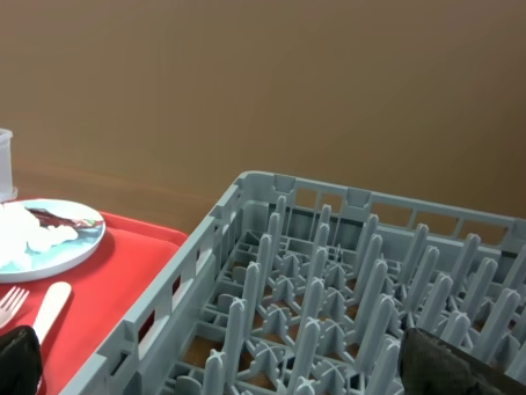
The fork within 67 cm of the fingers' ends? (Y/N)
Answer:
Y.
